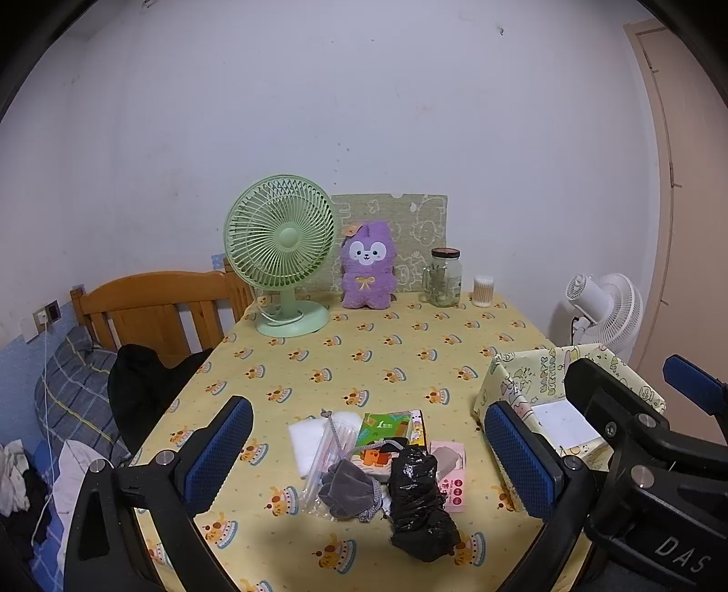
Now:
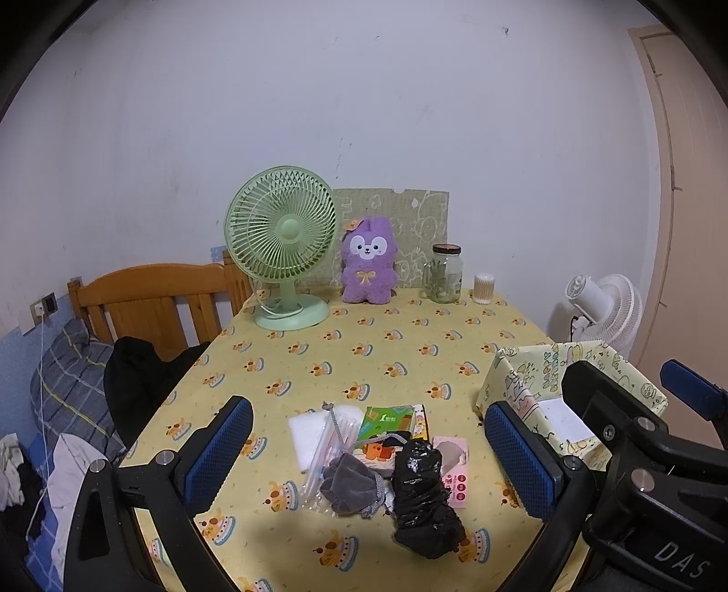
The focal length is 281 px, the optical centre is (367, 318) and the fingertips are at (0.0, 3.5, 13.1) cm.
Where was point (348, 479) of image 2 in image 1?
[346, 485]
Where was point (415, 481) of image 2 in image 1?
[410, 486]
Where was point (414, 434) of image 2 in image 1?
[411, 440]
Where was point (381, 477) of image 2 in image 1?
[378, 483]
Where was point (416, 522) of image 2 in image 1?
[412, 526]
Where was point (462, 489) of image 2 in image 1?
[458, 494]
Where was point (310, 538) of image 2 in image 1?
[310, 542]
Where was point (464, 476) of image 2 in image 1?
[461, 481]
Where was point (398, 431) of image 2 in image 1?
[395, 437]
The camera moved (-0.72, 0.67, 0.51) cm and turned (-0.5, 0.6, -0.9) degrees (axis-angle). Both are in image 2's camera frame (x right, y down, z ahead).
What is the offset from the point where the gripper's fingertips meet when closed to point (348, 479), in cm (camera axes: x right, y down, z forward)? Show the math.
Match in image 1: (346, 485)
Lens distortion: too large to triangulate
Estimated depth ≈ 20.2 cm
Right of the camera ≈ -1.5 cm
Down from the camera ≈ 13.1 cm
From the fingertips = (right, down, depth) − fingertips = (-1.5, 13.1, 20.2) − (0.0, 3.5, 13.1) = (-1.5, 9.6, 7.1) cm
Between the fingers? no
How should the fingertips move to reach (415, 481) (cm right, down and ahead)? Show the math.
Match in image 1: (410, 486)
Lens distortion: large, but it has little effect on this depth
Without the rotation = (410, 486) rotated by (0.5, -0.6, 0.9) degrees = (404, 483)
Shift in x = 404 − 415 = -11 px
Pixels from centre = 404 − 367 = 37 px
Depth = (focal length × move right − pixels from centre × move ahead) ÷ shift = (281 × (-0.72) − 37 × 0.51) ÷ (-11) = (-202.32 − 18.87) ÷ (-11) = -221.19 ÷ (-11) = 20.1 cm
Right of the camera ≈ 4.0 cm
Down from the camera ≈ 13.3 cm
From the fingertips = (right, down, depth) − fingertips = (4.0, 13.3, 20.1) − (0.0, 3.5, 13.1) = (4.0, 9.8, 7.0) cm
Between the fingers? no
